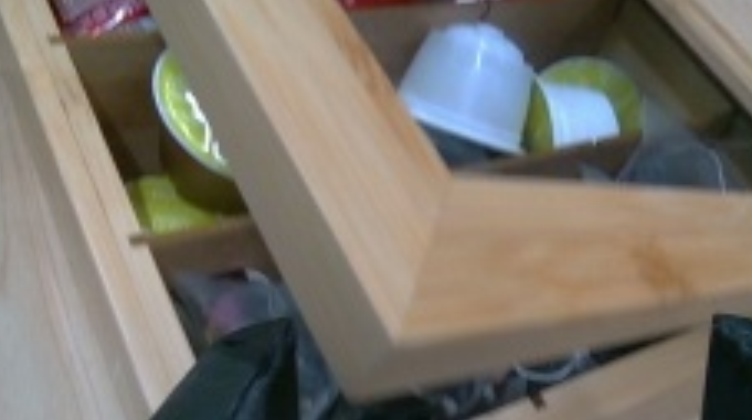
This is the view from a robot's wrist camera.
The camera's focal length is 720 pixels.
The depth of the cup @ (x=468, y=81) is 22.9 cm.
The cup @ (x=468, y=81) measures 3.9 cm across.
